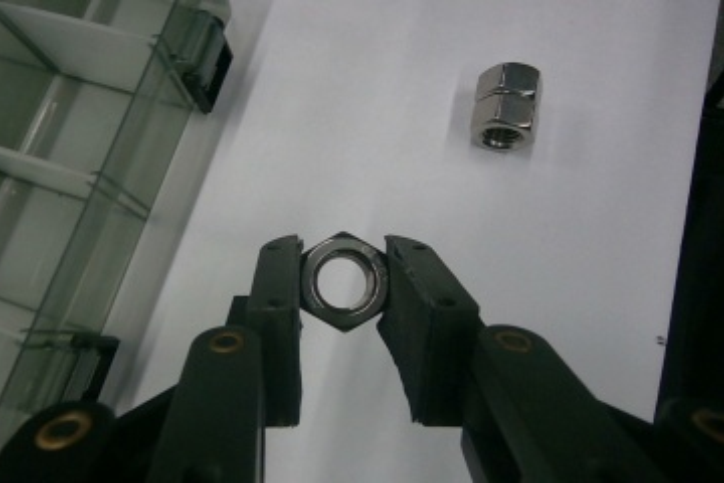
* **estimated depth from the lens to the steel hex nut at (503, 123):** 151 mm
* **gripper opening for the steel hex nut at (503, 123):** 20 mm
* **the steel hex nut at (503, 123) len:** 31 mm
